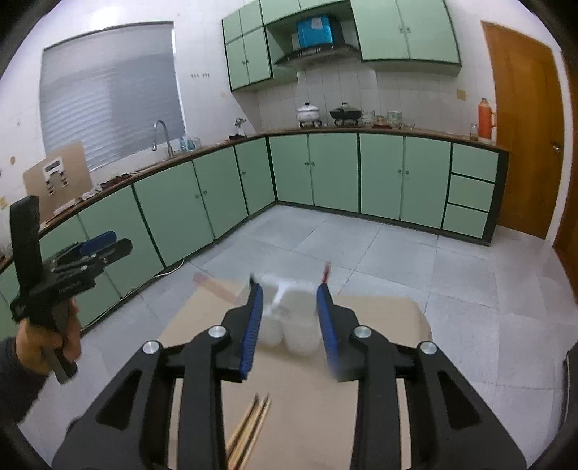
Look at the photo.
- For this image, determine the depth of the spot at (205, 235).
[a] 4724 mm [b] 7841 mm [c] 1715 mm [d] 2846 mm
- c
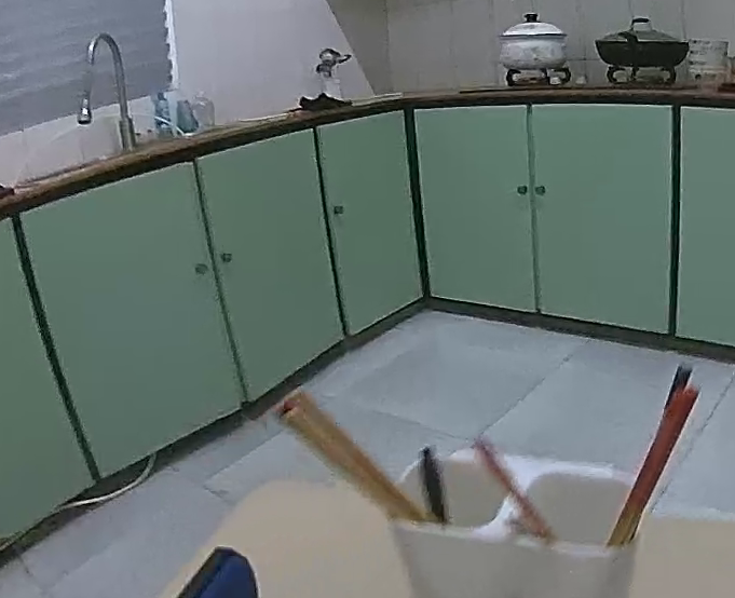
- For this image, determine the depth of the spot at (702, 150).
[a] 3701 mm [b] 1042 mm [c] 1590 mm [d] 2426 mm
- c
